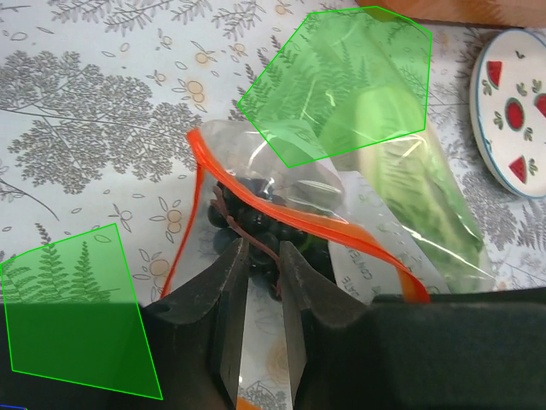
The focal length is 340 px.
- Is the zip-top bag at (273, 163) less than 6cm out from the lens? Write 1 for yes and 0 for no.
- 0
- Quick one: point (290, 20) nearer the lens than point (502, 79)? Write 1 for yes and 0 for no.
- 1
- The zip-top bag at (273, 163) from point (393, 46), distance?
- 27.4cm
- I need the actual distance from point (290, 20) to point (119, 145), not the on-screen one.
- 18.0cm
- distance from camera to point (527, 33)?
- 40.6cm
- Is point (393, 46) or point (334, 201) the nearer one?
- point (334, 201)
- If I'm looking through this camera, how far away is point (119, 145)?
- 22.2cm
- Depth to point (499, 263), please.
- 39.3cm
